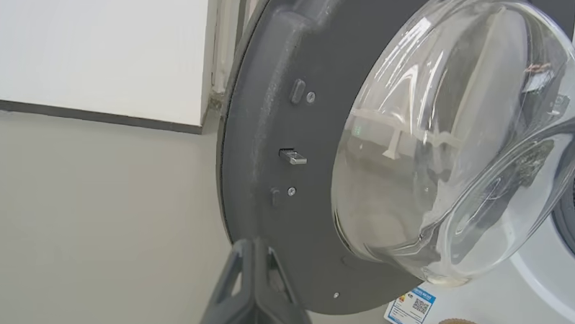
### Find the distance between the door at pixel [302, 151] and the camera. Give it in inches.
about 10.7 inches

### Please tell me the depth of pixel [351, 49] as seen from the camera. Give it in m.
about 0.261 metres

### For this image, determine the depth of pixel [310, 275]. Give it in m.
about 0.339 metres

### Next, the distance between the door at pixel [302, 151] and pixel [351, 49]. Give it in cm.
about 8.1 centimetres

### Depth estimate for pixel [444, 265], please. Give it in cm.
about 29.1 centimetres

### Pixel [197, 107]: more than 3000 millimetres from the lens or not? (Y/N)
N

